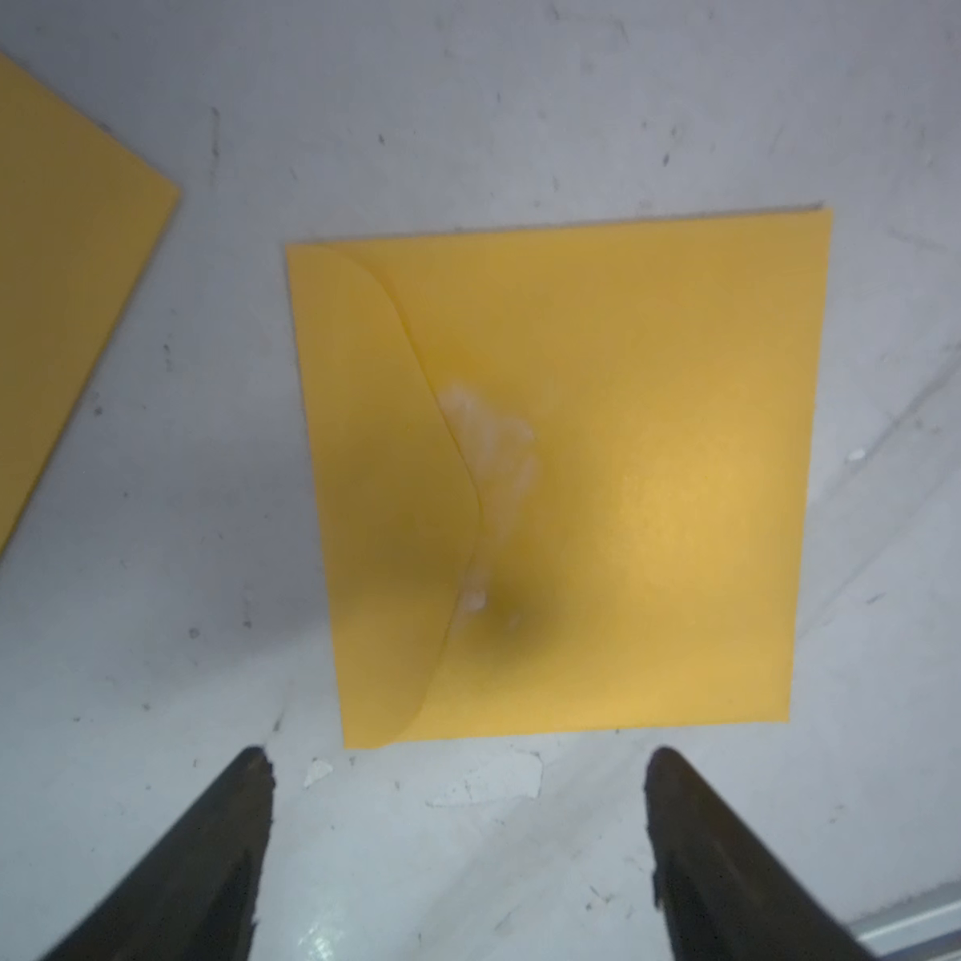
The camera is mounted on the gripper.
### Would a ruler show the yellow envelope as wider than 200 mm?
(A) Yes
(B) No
(B)

